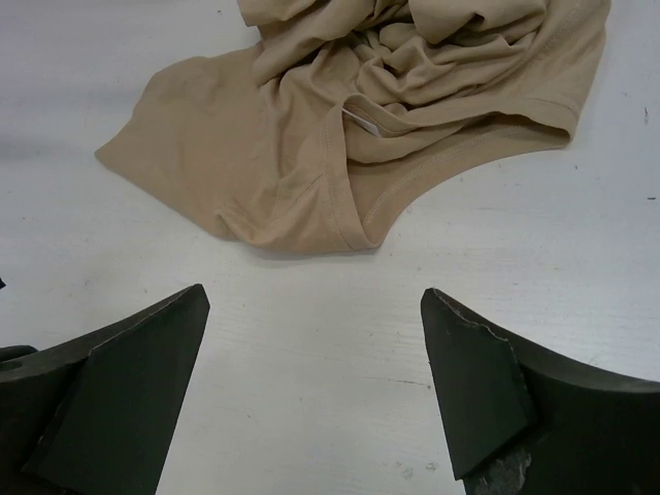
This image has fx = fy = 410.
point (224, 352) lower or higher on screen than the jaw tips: lower
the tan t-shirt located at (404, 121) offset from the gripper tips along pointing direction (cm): 18.2
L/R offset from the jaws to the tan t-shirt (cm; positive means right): 6.0
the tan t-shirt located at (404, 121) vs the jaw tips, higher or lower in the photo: higher
